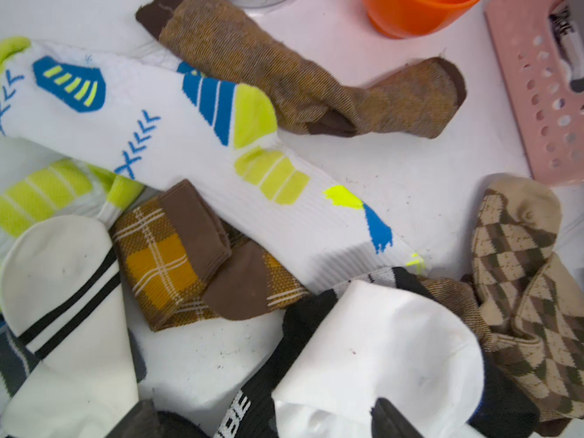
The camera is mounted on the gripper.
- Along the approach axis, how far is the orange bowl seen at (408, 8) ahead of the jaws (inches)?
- 8.8 inches
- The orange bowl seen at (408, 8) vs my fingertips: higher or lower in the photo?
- higher
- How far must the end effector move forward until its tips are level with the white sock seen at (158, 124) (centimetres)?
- 15.7 centimetres
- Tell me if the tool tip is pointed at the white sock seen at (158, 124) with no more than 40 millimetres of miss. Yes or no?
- no
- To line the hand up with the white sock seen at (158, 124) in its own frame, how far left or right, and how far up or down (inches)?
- left: 2.6 inches, up: 2.6 inches
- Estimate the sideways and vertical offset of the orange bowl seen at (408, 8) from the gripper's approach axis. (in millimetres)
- right: 122 millimetres, up: 139 millimetres
